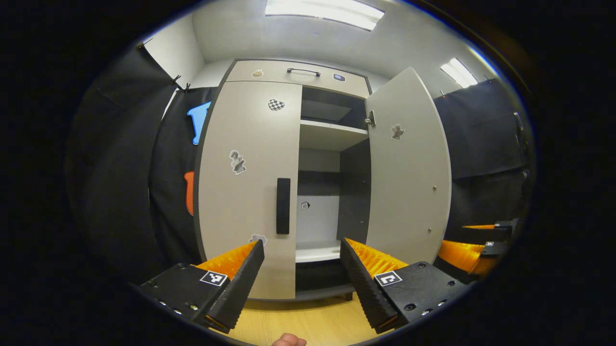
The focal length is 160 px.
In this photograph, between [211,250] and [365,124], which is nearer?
[211,250]

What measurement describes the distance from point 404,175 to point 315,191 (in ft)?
1.353

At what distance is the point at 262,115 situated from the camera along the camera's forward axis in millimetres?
350

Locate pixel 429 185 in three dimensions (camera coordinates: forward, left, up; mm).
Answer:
(233, -240, -23)

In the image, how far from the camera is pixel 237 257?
98 mm

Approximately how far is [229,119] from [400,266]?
0.427m

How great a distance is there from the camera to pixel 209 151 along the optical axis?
30.8 centimetres

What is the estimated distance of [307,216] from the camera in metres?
0.655

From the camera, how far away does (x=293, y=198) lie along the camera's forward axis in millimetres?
350

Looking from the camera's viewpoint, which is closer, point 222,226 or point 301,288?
point 222,226

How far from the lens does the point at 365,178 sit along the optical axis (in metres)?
0.480

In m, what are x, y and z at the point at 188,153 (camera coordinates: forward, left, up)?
(0.649, 0.646, 0.138)

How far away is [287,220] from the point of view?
31.8cm

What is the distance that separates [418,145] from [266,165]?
0.342 metres

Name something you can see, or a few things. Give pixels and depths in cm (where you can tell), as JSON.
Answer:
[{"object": "floor", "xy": [308, 322]}, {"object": "black handle", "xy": [317, 74], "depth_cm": 40.6}, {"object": "pale grey shoe cabinet", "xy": [269, 72], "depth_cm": 36.9}]

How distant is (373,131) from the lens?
0.414 meters

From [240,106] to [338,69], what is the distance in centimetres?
39.9
